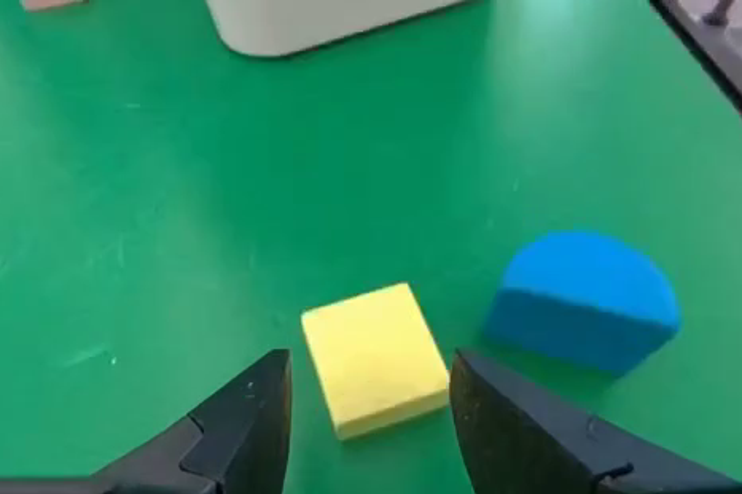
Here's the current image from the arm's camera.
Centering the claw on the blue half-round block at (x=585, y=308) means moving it 4.9 cm right and 1.2 cm up.
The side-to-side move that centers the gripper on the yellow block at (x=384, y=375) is 0.5 cm right.
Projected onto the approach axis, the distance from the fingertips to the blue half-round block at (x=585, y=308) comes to 1.2 cm.
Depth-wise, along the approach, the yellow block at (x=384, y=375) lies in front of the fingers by 1.5 cm.
